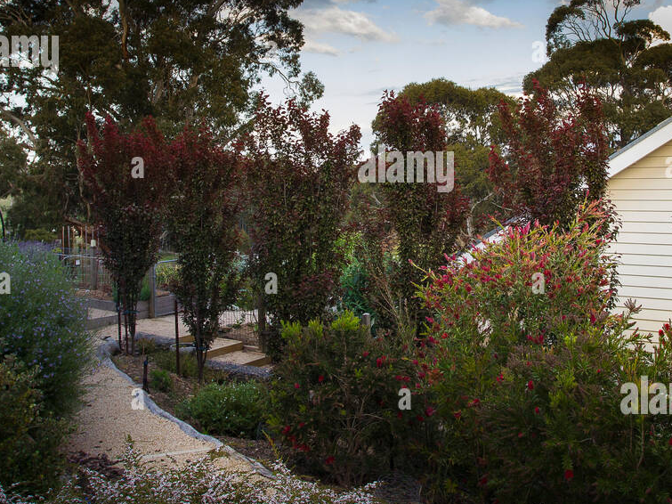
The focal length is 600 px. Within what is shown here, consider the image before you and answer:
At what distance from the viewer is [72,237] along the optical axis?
24999 millimetres

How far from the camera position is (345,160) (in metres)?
8.95

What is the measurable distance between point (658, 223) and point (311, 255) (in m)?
5.30

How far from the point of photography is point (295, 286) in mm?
8983

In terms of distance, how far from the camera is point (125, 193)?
10.5m

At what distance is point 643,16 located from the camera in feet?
93.7

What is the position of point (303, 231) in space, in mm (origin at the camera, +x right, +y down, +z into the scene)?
(-441, -322, 8990)

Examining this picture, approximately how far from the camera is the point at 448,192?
8.44 meters

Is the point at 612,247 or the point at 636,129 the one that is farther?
the point at 636,129

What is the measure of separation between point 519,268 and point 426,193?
322 cm

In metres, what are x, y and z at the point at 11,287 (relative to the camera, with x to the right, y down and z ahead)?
(-3.45, 0.35, 6.99)

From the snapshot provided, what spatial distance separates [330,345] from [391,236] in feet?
11.0

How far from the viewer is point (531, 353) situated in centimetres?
417

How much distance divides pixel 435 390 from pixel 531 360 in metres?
1.03

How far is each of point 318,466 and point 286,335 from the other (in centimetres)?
122

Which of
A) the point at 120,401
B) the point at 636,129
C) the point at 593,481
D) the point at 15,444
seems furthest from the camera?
the point at 636,129

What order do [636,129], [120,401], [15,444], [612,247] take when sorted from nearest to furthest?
[15,444], [120,401], [612,247], [636,129]

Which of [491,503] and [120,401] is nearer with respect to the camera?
[491,503]

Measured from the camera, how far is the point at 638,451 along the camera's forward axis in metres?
3.46

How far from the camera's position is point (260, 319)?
1114cm

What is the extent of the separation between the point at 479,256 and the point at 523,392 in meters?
2.10

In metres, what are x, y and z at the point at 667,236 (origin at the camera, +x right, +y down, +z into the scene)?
(5.05, -0.23, 8.67)

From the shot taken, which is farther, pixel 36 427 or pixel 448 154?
pixel 448 154
